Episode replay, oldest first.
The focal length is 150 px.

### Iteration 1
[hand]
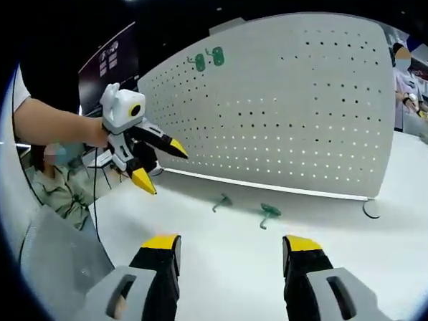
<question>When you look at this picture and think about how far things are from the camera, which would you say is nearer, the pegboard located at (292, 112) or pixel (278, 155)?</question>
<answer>the pegboard located at (292, 112)</answer>
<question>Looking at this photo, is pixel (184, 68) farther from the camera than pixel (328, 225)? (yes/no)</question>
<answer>yes</answer>
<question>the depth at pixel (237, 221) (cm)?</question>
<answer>approx. 27.1 cm</answer>
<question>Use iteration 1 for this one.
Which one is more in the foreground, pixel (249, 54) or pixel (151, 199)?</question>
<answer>pixel (249, 54)</answer>
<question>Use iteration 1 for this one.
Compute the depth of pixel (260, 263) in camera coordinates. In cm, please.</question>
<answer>approx. 17.7 cm</answer>

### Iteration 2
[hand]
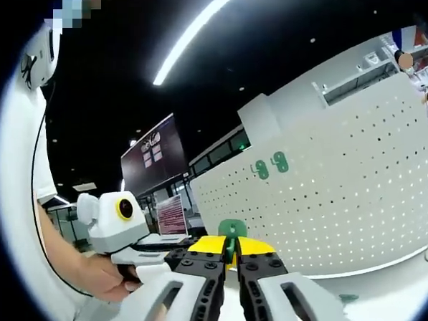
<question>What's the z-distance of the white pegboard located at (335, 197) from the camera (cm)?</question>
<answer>approx. 21.0 cm</answer>
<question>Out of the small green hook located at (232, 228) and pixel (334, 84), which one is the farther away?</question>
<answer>pixel (334, 84)</answer>
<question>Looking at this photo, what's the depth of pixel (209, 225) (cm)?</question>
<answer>approx. 51.1 cm</answer>
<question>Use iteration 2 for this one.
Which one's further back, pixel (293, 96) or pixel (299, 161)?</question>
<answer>pixel (293, 96)</answer>
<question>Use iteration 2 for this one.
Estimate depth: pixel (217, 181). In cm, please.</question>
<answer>approx. 44.9 cm</answer>
